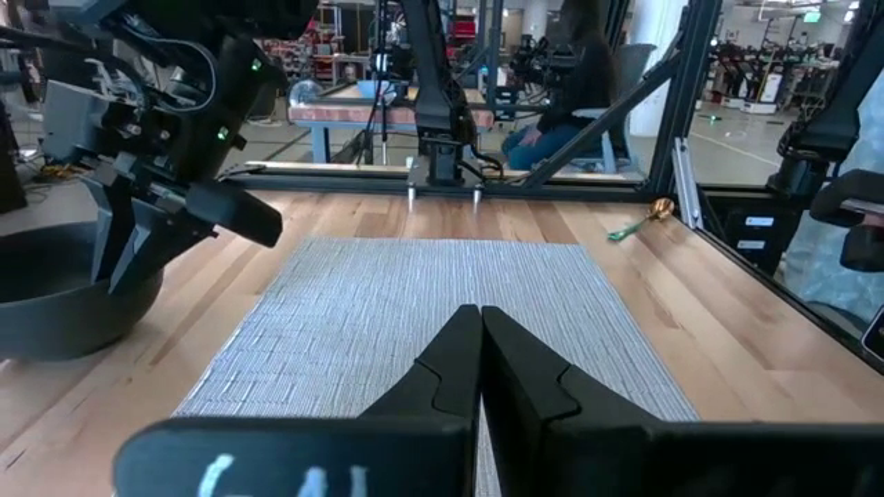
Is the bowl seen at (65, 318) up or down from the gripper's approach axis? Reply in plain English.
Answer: Move down.
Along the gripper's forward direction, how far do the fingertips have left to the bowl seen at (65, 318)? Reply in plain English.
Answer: Roughly 0.181 m ahead of the tips.
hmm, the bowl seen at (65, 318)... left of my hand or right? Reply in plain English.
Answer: left
